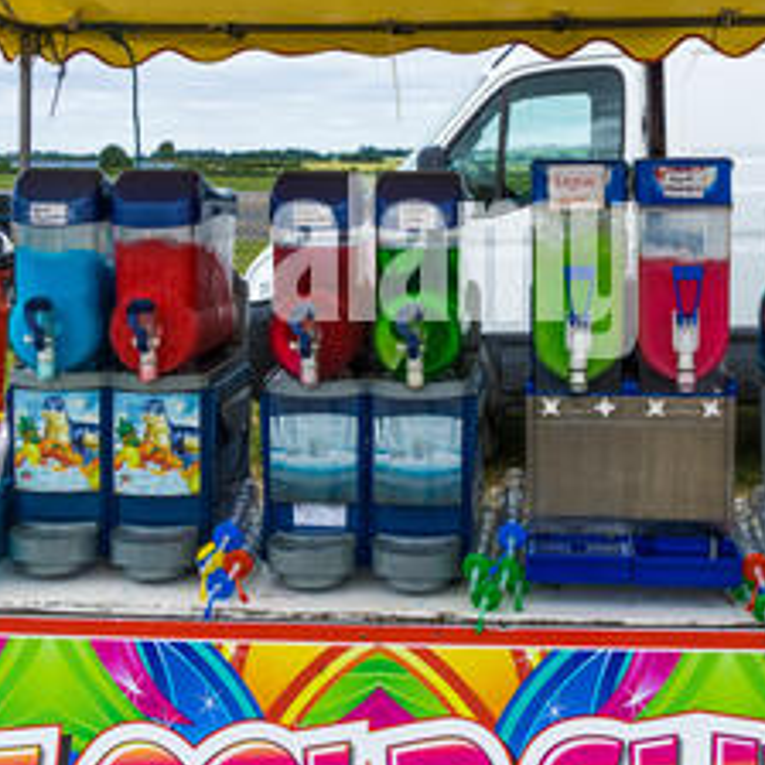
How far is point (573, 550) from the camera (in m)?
2.426
